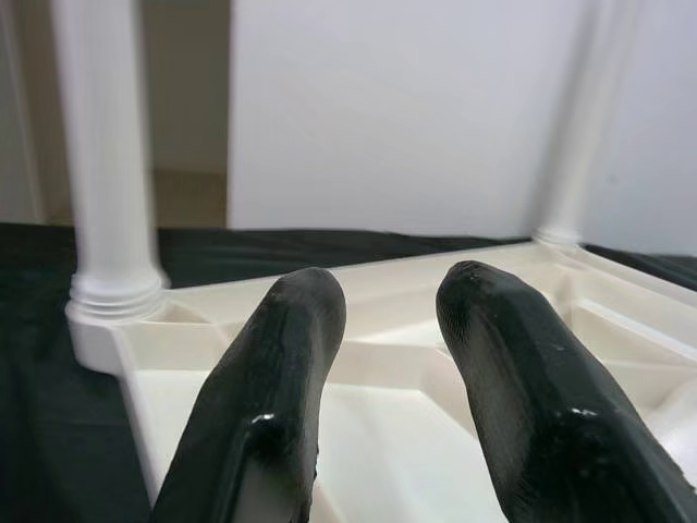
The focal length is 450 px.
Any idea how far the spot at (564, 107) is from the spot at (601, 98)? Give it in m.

The distance is about 0.04 m.

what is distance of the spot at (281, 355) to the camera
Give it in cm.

6 cm from the camera.

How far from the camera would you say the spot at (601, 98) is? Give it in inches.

20 in from the camera.

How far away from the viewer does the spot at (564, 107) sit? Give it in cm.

I'd estimate 51 cm.

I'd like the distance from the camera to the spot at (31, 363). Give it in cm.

Maybe 28 cm.

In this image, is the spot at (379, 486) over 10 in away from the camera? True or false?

False

